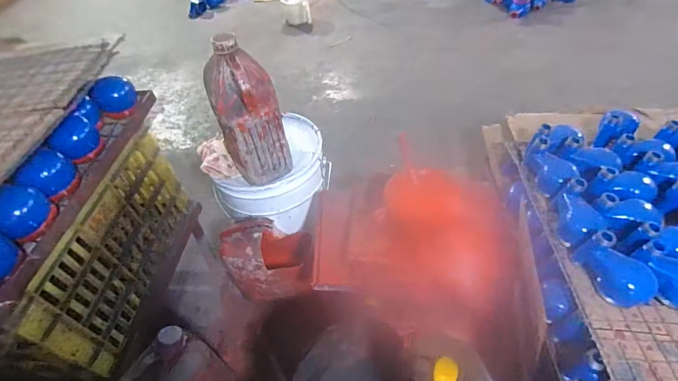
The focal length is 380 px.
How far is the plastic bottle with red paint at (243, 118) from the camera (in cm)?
78.8
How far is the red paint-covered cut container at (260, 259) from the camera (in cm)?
92.3
